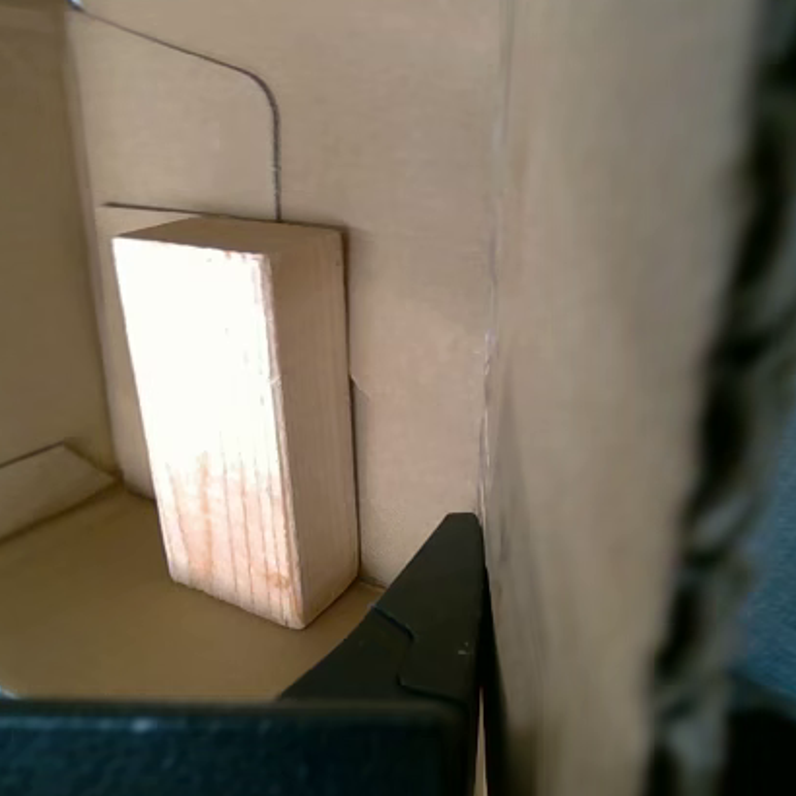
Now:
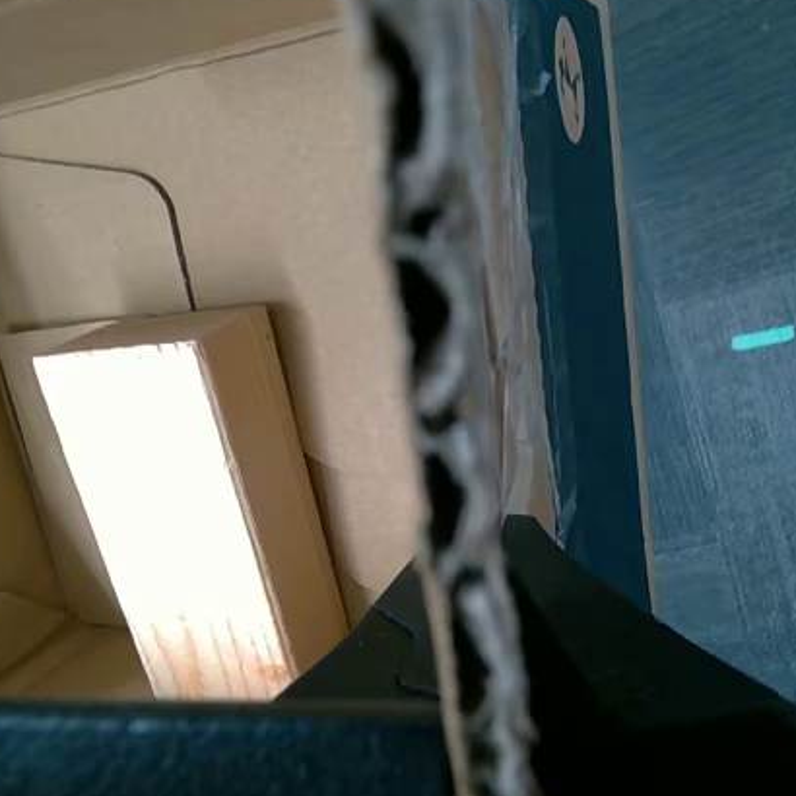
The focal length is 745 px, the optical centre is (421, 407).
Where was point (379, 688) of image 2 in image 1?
on the gripper
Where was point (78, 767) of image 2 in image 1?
on the gripper
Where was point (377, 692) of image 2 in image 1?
on the gripper
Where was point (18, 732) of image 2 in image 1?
on the gripper
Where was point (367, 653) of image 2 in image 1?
on the gripper
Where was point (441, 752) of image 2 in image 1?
on the gripper
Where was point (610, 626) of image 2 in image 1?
on the gripper
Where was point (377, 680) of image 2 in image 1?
on the gripper
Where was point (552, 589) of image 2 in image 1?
on the gripper
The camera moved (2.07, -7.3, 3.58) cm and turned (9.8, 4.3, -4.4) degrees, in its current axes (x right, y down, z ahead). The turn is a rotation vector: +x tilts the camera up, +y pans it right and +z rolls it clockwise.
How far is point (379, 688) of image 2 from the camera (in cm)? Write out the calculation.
In image 1: it moves with the camera, so can't triangulate
Estimated depth ≈ 5.7 cm
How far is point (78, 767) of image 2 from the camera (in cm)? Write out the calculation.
In image 1: it moves with the camera, so can't triangulate
Estimated depth ≈ 3.3 cm
